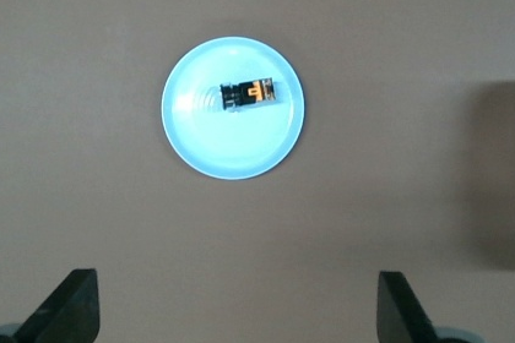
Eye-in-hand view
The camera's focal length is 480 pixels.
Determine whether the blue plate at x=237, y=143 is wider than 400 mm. No
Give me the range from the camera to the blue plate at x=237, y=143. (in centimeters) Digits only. 63.1
